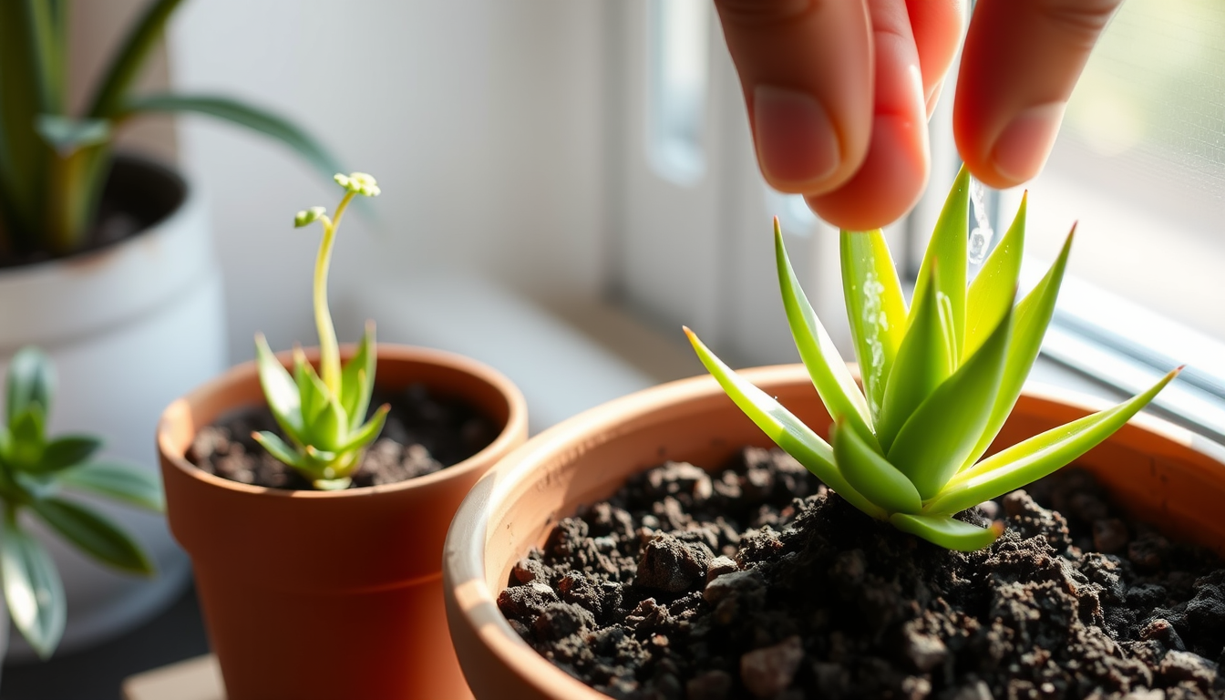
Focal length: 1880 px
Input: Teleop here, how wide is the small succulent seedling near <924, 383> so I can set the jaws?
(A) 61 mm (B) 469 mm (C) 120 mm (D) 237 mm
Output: (A) 61 mm
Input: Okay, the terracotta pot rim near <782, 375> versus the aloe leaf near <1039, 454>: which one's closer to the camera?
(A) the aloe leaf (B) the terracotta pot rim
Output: (A) the aloe leaf
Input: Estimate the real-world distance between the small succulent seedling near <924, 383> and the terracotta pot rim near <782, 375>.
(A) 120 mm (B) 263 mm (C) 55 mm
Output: (C) 55 mm
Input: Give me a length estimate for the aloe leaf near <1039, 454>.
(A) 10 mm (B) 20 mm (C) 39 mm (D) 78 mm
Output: (C) 39 mm
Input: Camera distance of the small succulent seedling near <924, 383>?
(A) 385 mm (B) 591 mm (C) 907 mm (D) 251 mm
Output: (D) 251 mm
